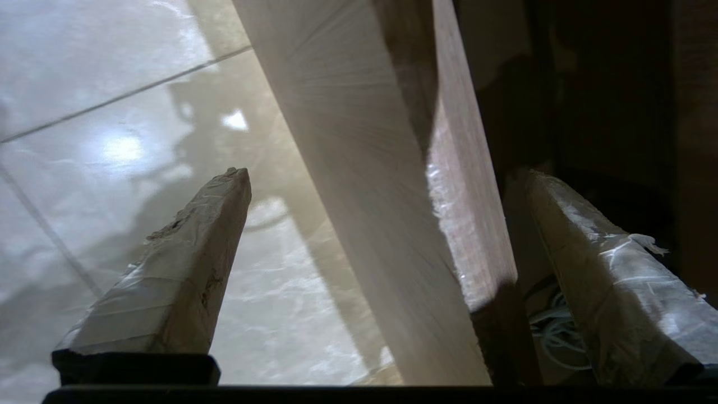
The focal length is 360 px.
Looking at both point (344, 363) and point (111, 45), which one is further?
point (344, 363)

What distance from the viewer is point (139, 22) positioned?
403 millimetres

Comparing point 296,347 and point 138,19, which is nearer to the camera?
point 138,19

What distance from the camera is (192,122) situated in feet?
1.46

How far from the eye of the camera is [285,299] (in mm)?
544

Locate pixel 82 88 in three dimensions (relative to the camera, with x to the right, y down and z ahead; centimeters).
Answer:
(-32.0, -13.4, 40.9)

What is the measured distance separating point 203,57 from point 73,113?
0.16m

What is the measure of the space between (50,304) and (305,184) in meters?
0.37

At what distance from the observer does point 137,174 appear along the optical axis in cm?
44.9

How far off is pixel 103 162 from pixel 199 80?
15.4cm

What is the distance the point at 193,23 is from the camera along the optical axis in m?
0.41

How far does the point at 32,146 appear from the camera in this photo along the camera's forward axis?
415 millimetres

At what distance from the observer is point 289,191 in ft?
1.63

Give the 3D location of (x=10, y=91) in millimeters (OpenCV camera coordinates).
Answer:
(-388, -127, 395)

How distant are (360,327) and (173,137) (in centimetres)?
39.3

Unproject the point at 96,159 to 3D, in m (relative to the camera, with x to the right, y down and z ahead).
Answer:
(-0.321, -0.056, 0.433)

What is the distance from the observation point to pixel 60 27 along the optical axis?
1.273 ft

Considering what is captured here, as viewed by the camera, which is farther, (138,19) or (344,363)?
(344,363)

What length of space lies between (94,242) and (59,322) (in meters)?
0.13

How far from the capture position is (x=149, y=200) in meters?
0.46

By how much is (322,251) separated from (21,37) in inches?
16.69
